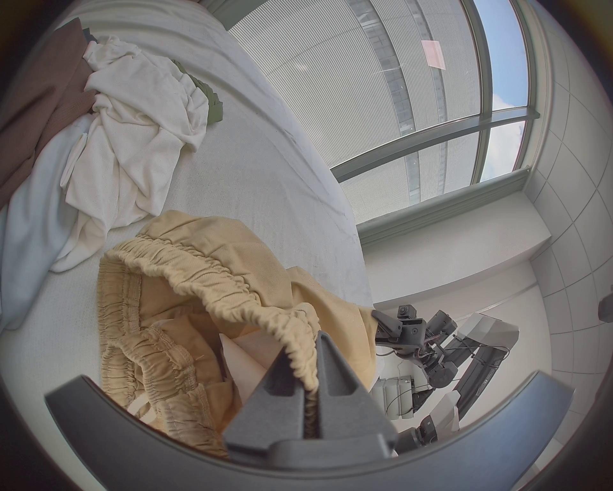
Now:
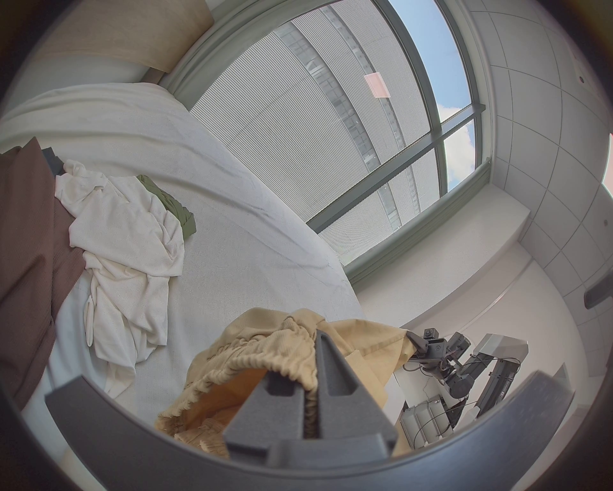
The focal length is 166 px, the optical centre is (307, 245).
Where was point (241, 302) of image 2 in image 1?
[256, 205]
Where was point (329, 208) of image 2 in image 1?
[356, 160]
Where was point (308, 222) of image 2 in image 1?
[330, 169]
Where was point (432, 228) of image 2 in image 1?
[452, 213]
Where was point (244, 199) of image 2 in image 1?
[274, 119]
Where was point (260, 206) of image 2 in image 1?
[288, 131]
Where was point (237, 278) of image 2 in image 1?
[256, 181]
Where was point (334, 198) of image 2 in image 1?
[363, 151]
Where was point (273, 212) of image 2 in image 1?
[300, 143]
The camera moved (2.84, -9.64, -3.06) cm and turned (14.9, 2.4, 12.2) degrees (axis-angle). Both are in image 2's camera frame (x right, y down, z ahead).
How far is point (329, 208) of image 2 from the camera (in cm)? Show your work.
Same point in image 1: (356, 160)
Lens distortion: too large to triangulate
Estimated depth ≈ 151.3 cm
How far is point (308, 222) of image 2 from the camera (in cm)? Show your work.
Same point in image 1: (330, 169)
Lens distortion: small
Corrected for the turn = (330, 169) rotated by (-14.9, -2.4, -12.2) degrees = (311, 214)
Shift in y = 214 − 222 = -8 px, too small to triangulate
Estimated depth ≈ 157.4 cm
